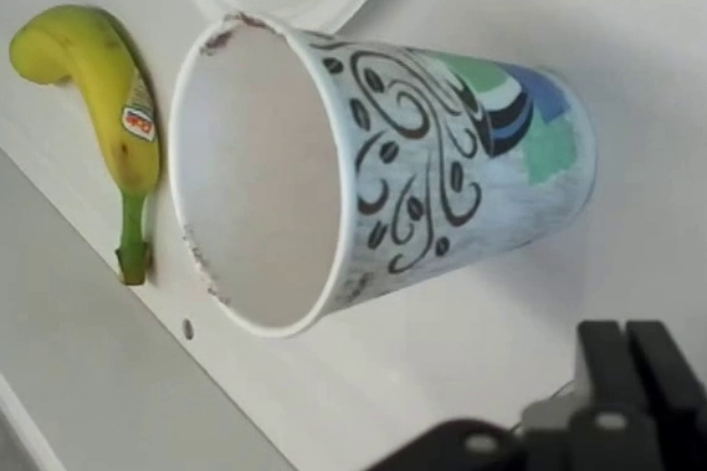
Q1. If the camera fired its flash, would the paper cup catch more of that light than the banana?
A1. yes

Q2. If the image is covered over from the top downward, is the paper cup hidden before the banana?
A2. no

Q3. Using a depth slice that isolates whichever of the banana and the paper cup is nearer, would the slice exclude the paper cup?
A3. no

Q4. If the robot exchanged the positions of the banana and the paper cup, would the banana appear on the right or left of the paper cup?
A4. right

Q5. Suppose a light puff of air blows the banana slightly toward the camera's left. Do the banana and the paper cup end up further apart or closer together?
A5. further apart

